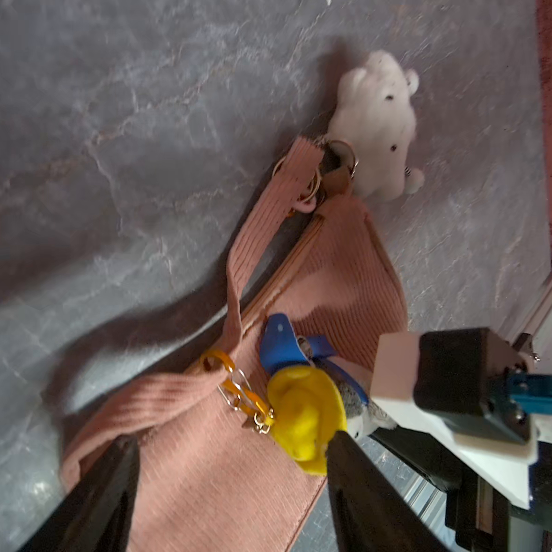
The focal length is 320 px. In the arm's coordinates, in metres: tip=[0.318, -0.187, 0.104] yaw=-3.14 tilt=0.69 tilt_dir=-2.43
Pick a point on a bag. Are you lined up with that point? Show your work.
Bag: at (227, 494)
Going straight down, the gripper lands at: (157, 376)
Gap right in the image ~ 0.046 m
Gap up in the image ~ -0.079 m
Image right, in the arm's axes = (cos(yaw), sin(yaw)) = (cos(-3.14), sin(-3.14)) = (-1.000, -0.002)
Image up, in the arm's axes = (-sin(yaw), cos(yaw)) = (0.002, -1.000)
Move = gap right * image right + gap up * image up = 0.046 * (-1.000, -0.002) + (-0.079) * (0.002, -1.000) = (-0.046, 0.079) m
Goal = tip + move = (0.318, -0.187) + (-0.046, 0.079) = (0.272, -0.108) m
Length of the move = sqrt((-0.046)**2 + 0.079**2) = 0.091 m
Lined up (within 0.02 m)? 0.091 >= 0.02, so no
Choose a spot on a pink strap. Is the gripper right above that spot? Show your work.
Pink strap: at (155, 396)
Going straight down, the gripper lands at: (157, 376)
Gap right in the image ~ -0.002 m
Gap up in the image ~ -0.008 m
Image right, in the arm's axes = (cos(yaw), sin(yaw)) = (cos(-3.14), sin(-3.14)) = (-1.000, -0.002)
Image up, in the arm's axes = (-sin(yaw), cos(yaw)) = (0.002, -1.000)
Move = gap right * image right + gap up * image up = -0.002 * (-1.000, -0.002) + (-0.008) * (0.002, -1.000) = (0.002, 0.008) m
Goal = tip + move = (0.318, -0.187) + (0.002, 0.008) = (0.320, -0.179) m
Length of the move = sqrt(0.002**2 + 0.008**2) = 0.008 m
Lined up (within 0.02 m)? 0.008 < 0.02, so yes
